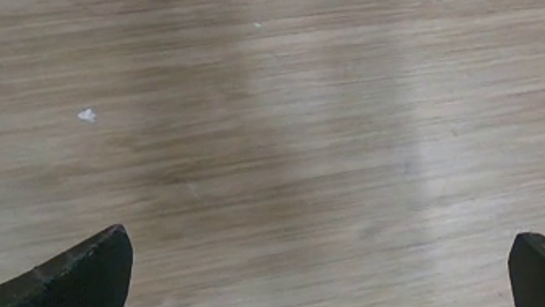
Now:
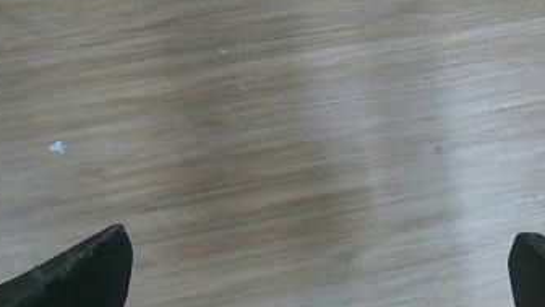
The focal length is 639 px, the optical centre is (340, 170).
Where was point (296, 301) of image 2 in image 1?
[318, 275]
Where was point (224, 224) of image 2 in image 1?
[252, 198]
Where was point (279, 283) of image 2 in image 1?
[303, 257]
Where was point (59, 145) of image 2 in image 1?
[89, 113]
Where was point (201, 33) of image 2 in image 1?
[237, 5]
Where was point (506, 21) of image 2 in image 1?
[528, 8]
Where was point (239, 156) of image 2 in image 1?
[269, 130]
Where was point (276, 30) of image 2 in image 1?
[310, 6]
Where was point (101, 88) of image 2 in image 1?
[134, 57]
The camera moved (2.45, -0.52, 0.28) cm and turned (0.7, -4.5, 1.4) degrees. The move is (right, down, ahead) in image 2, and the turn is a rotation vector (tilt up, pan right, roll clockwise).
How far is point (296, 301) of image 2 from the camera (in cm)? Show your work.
Same point in image 1: (318, 275)
Lens distortion: small
Without the rotation = (318, 275) rotated by (-0.7, 4.5, -1.4) degrees = (371, 283)
Disparity in x = 371 − 296 = 75 px
Pixels from centre = 371 − 340 = 31 px
Depth = (focal length × move right − pixels from centre × move ahead) / disparity = (639 × 2.45 − 31 × 0.28) / 75 = (1565.55 − 8.68) / 75 = 1556.87 / 75 = 20.8 cm
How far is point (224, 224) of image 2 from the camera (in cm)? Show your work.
Same point in image 1: (252, 198)
Lens distortion: small
Without the rotation = (252, 198) rotated by (-0.7, 4.5, -1.4) degrees = (303, 207)
Disparity in x = 303 − 224 = 79 px
Pixels from centre = 303 − 340 = -37 px
Depth = (focal length × move right − pixels from centre × move ahead) / disparity = (639 × 2.45 − (-37) × 0.28) / 79 = (1565.55 − (-10.36)) / 79 = 1575.91 / 79 = 19.9 cm
